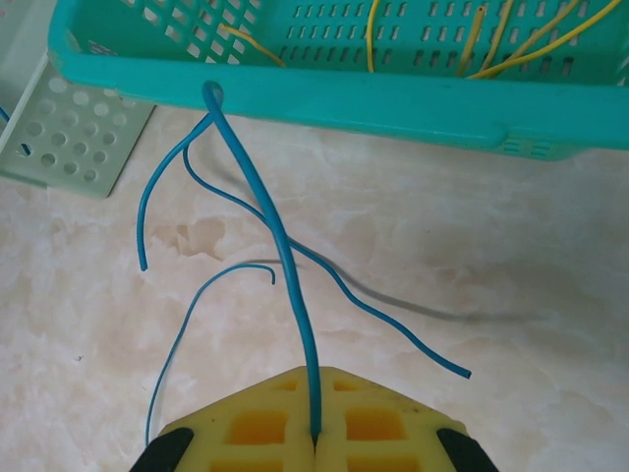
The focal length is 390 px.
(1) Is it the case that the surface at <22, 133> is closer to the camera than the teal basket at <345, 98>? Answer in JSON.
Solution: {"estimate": false}
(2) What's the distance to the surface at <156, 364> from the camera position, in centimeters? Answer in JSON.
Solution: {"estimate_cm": 24.3}
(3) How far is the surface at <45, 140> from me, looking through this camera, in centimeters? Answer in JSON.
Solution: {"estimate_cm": 23.5}
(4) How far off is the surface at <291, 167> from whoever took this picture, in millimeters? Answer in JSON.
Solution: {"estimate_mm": 234}
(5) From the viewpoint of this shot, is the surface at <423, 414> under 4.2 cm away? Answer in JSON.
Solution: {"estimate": false}
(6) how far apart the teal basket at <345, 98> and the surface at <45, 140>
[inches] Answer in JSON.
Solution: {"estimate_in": 8.5}
